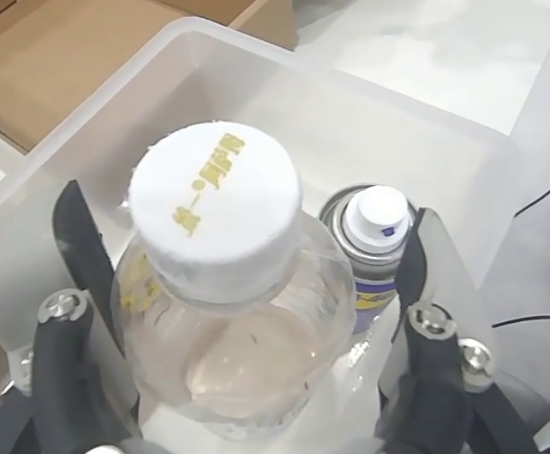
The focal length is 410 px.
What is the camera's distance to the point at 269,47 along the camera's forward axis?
0.705 ft

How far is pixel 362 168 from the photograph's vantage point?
0.250 m

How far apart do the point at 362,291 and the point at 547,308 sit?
98.6 centimetres

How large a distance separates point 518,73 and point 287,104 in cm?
20.7

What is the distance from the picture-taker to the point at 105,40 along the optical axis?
372 mm

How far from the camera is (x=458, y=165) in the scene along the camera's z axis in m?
0.200

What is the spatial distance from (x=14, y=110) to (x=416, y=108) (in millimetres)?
332

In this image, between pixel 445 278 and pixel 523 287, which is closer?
pixel 445 278

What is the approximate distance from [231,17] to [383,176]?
215 millimetres

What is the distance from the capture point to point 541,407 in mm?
815

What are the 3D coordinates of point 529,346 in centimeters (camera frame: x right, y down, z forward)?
(55.0, 25.8, 91.8)

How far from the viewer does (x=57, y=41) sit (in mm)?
377

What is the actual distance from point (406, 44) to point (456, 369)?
325 mm

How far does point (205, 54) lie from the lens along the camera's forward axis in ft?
0.769

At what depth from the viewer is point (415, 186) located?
232 mm

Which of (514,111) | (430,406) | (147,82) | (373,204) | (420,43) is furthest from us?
(420,43)

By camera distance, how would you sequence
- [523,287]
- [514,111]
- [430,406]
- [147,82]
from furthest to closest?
[523,287]
[514,111]
[147,82]
[430,406]

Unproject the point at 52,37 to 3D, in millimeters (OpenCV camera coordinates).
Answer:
(-221, -189, 381)

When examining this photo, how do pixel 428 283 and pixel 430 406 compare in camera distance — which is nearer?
pixel 430 406

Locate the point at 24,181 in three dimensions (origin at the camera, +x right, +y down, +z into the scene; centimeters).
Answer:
(-11.7, -2.1, 18.2)

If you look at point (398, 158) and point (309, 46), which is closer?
point (398, 158)

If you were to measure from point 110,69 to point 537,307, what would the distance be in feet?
3.292

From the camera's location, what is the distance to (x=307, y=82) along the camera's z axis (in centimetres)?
21.2
